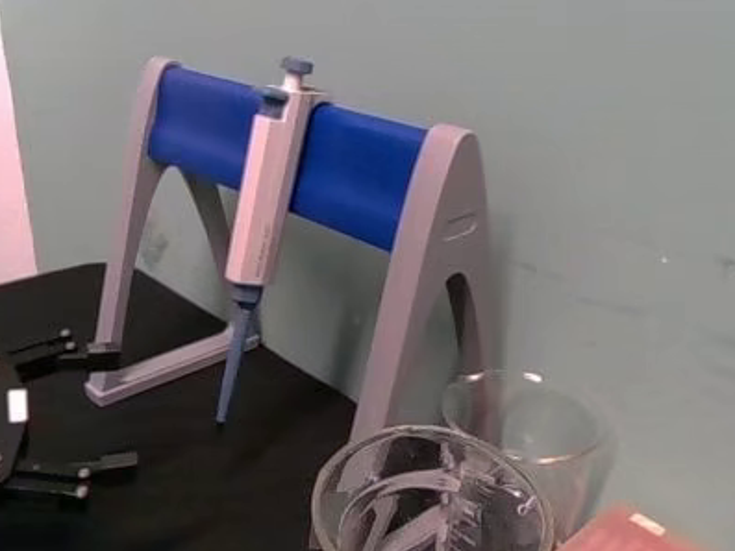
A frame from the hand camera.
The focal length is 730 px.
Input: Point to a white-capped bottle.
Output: I don't see a white-capped bottle.
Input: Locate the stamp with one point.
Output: I don't see any stamp in this image.
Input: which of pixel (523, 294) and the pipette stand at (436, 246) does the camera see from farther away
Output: pixel (523, 294)
